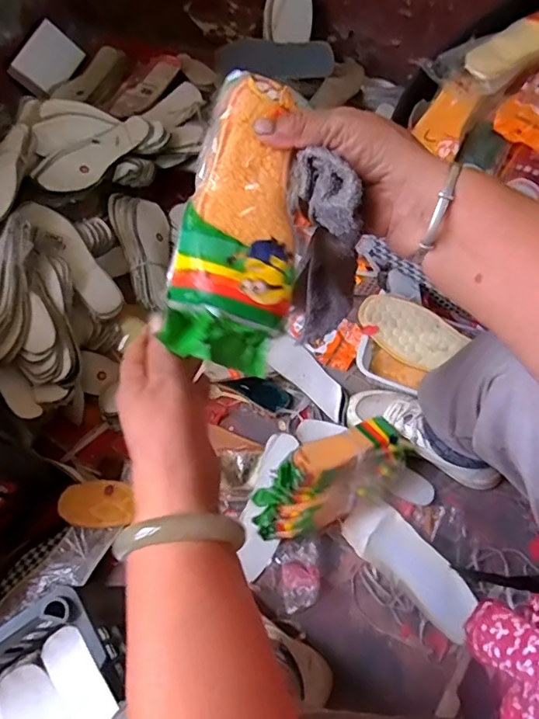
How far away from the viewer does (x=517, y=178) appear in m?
0.646

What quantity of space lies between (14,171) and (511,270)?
79.5 cm

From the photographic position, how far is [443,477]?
2.610 feet

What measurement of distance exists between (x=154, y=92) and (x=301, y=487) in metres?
0.867

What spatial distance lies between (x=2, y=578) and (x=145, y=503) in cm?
59.7

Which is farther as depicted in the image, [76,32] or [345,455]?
[76,32]

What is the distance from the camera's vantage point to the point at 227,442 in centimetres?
81.4

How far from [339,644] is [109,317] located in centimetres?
61.4

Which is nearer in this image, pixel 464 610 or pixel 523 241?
pixel 523 241

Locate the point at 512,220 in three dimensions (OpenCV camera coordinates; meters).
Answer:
(0.141, -0.081, 0.303)

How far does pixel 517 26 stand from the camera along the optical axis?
718 mm

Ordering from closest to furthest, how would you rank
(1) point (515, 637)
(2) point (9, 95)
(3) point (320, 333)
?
1. (1) point (515, 637)
2. (3) point (320, 333)
3. (2) point (9, 95)

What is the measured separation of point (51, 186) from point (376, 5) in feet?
2.330

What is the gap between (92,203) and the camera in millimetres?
970

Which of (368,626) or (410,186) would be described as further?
(368,626)

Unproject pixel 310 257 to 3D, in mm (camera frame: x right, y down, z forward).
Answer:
(32, -80, 406)

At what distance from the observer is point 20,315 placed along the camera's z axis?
76.1 centimetres

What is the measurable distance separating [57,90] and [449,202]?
114.3cm

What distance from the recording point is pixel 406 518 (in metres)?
0.758

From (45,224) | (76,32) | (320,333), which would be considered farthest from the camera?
(76,32)

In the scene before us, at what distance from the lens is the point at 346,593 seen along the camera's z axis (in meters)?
0.738

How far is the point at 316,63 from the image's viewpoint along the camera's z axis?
98.0cm

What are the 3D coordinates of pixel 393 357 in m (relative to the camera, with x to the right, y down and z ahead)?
(0.188, -0.003, 0.789)
